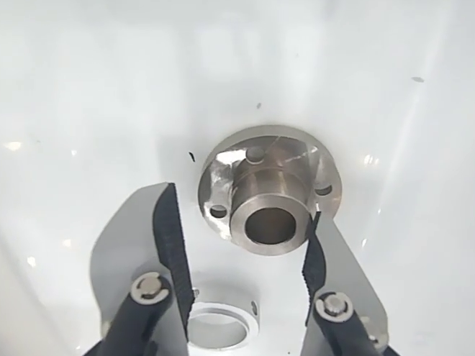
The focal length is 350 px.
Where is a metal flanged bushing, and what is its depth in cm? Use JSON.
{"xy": [265, 181], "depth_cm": 11.7}
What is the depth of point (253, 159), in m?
0.125
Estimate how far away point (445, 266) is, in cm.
17.5
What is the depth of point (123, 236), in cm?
10.0
